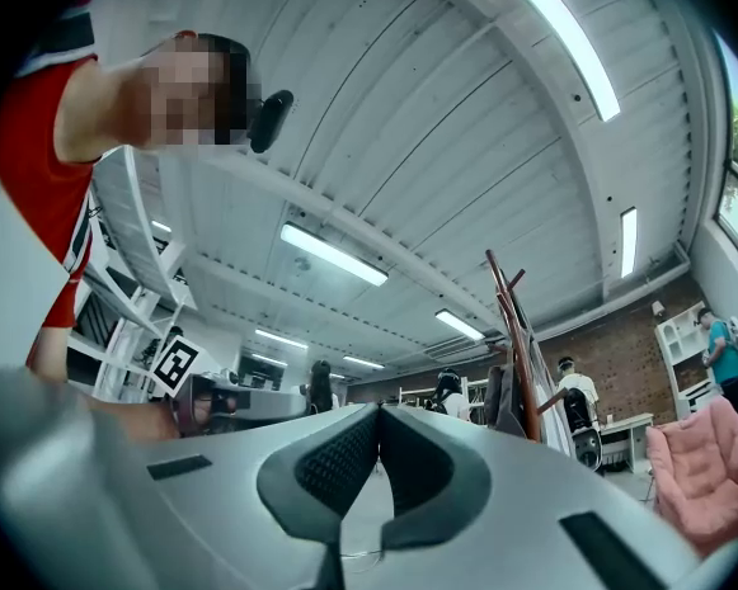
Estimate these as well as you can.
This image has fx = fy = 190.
**Is a stand visible? (Y/N)**
Y

**Let me know the depth of the spot at pixel <532, 350>. Give it in metres.**
0.42m

**Which is closer to where the photo was taken from, the spot at pixel <351, 315> or the spot at pixel <267, 320>?**
the spot at pixel <351, 315>

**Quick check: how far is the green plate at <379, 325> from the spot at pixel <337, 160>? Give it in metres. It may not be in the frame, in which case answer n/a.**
n/a

